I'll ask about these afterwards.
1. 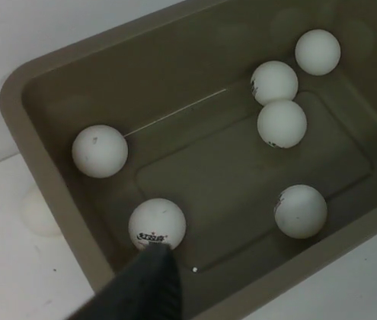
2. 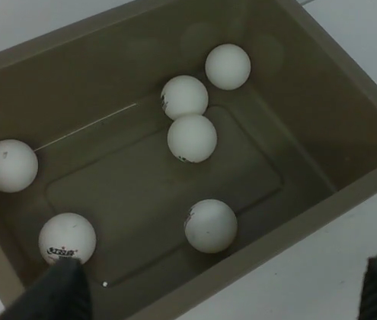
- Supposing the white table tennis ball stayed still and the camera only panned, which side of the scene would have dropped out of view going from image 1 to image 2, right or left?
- left
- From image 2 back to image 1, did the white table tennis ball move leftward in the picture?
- no
